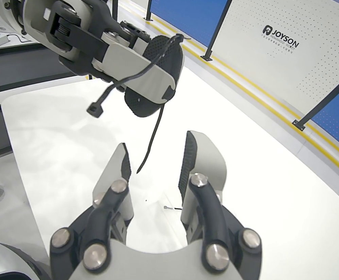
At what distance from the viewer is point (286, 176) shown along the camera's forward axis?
0.432 metres

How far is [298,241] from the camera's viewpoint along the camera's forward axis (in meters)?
0.331

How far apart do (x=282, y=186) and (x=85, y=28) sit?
1.575 feet

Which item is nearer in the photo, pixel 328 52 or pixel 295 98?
pixel 328 52

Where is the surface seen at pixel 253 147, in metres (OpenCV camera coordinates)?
(0.229, 0.018, 0.462)

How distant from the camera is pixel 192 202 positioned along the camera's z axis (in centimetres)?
8.1

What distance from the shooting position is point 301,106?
1064mm

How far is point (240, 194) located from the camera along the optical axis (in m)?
0.356

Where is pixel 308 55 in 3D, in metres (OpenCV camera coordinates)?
(0.810, -0.486, 0.924)

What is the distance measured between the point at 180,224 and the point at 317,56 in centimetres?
119.8

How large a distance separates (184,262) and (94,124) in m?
0.343

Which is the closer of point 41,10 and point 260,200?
point 41,10

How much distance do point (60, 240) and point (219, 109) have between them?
0.514 metres

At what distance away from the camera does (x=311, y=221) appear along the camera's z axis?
0.367 metres

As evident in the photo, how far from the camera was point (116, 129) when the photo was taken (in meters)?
0.359

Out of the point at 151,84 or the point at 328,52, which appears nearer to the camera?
the point at 151,84

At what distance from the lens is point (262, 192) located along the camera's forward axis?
14.86 inches
